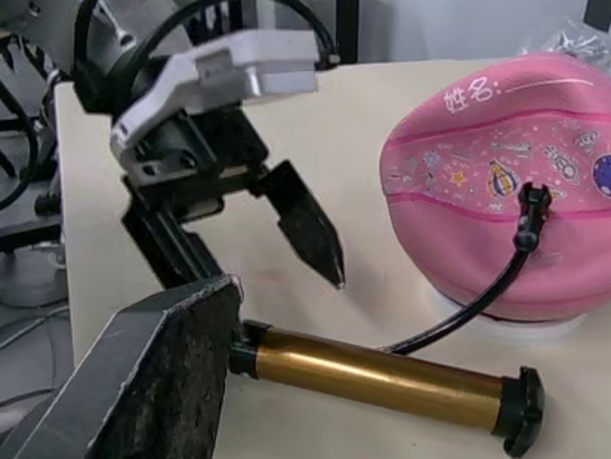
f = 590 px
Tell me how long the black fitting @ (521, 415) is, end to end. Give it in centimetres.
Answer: 4 cm or so.
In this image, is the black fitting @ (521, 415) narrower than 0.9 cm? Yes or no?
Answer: No
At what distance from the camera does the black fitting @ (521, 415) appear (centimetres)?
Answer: It's 29 cm away.
